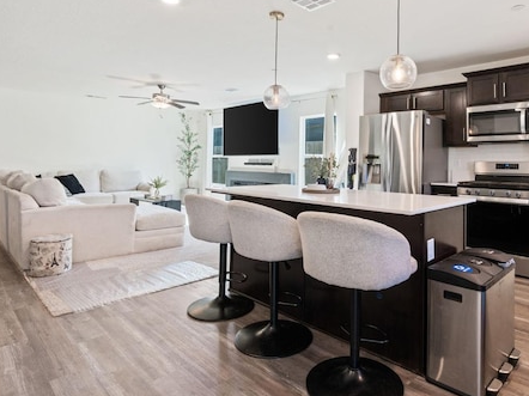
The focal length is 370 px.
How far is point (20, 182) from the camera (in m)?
4.695
